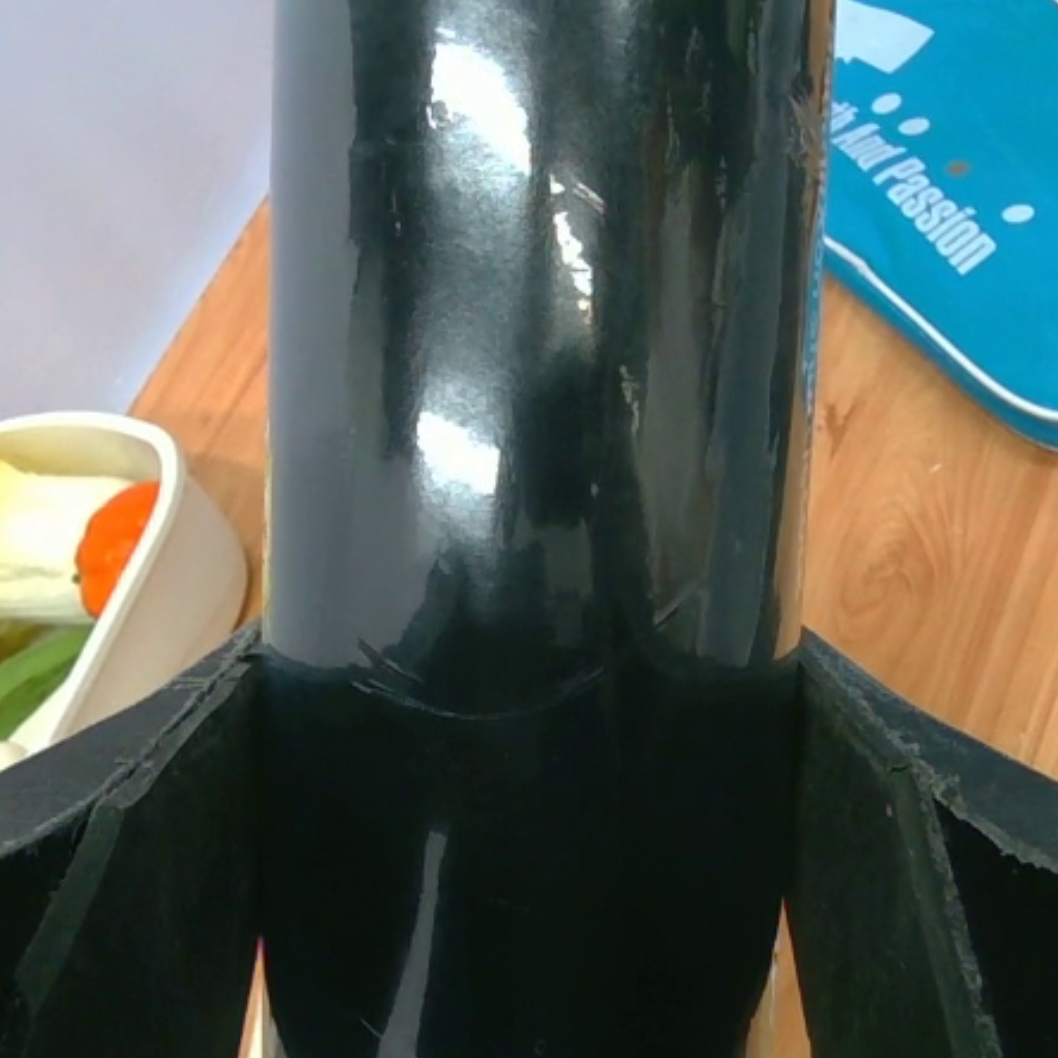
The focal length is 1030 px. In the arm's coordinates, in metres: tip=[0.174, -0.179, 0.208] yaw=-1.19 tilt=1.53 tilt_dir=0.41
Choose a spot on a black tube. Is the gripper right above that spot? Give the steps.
Black tube: at (546, 201)
Where the gripper would land: (531, 643)
Gap right in the picture ≈ 0.040 m
Gap up in the picture ≈ 0.006 m
Picture right, in the arm's axes = (cos(yaw), sin(yaw)) = (cos(-1.19), sin(-1.19)) = (0.372, -0.928)
Picture up, in the arm's axes = (-sin(yaw), cos(yaw)) = (0.928, 0.372)
Move = gap right * picture right + gap up * picture up = 0.040 * (0.372, -0.928) + 0.006 * (0.928, 0.372) = (0.020, -0.035) m
Target = tip + move = (0.174, -0.179) + (0.020, -0.035) = (0.194, -0.214) m
Length of the move = sqrt(0.020^2 + (-0.035)^2) = 0.040 m
Lined up (within 0.02 m)? 0.040 >= 0.02, so no
